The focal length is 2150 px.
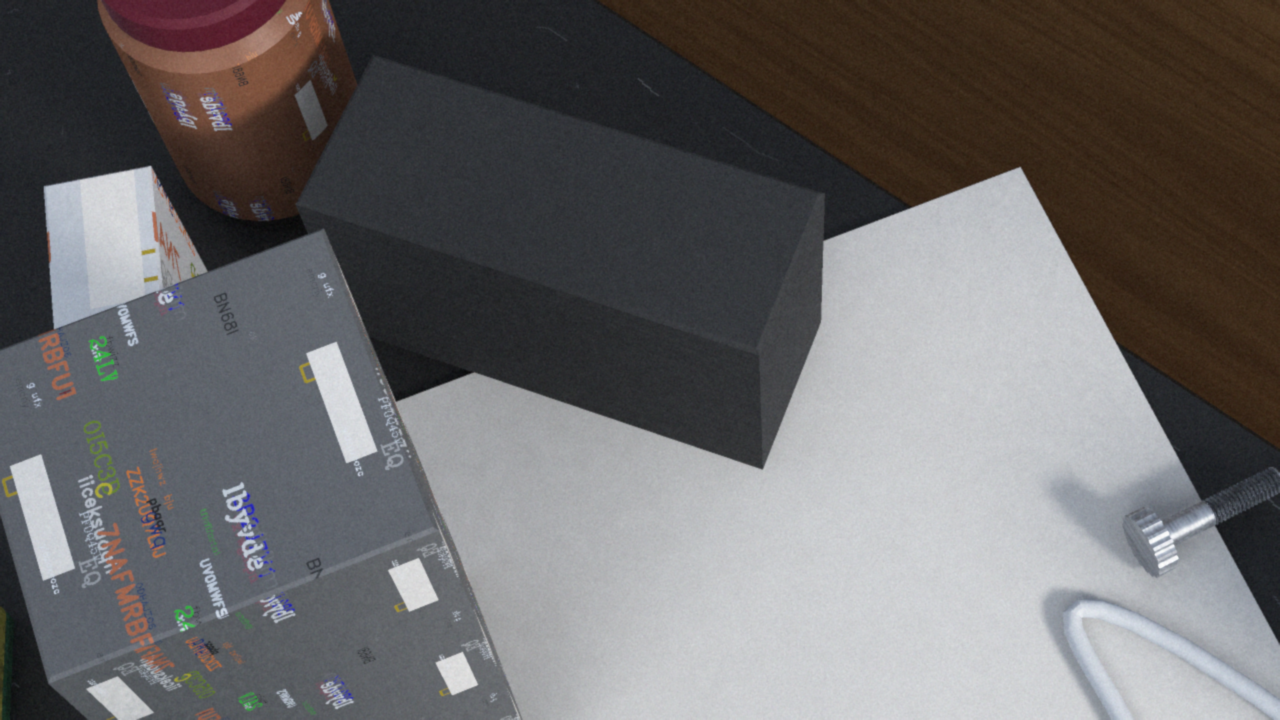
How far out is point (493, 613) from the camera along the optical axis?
0.614 metres

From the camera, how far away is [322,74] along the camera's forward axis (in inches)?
24.65

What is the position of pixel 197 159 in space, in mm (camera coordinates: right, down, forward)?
(-132, -60, 640)

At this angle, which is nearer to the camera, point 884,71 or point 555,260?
point 555,260

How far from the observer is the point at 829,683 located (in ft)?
1.966

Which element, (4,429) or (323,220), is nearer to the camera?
(4,429)

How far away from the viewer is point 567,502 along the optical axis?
62.7 centimetres

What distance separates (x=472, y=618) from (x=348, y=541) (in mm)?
55

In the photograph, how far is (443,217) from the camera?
57.6 cm

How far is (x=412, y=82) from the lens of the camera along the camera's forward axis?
59.5 centimetres

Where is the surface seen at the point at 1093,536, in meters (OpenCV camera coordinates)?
(0.129, 0.050, 0.612)

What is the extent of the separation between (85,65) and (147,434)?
32.2cm

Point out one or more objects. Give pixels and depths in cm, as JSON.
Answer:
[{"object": "block", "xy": [572, 257], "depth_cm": 56.9}]

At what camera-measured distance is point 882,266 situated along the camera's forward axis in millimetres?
653

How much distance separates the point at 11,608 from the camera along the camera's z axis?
627 mm

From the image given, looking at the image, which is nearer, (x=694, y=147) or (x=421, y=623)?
(x=421, y=623)

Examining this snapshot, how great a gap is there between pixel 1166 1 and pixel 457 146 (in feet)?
2.025

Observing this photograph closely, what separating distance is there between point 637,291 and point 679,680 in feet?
0.378
